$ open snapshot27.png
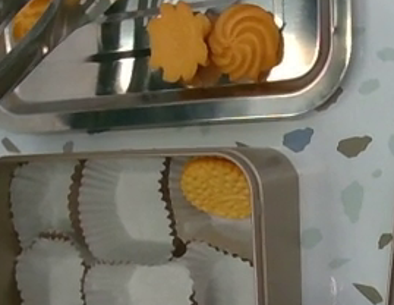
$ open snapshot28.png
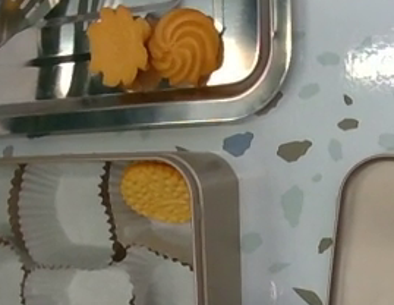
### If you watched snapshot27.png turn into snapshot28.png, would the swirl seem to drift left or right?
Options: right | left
left

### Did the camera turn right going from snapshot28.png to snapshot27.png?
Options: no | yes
no

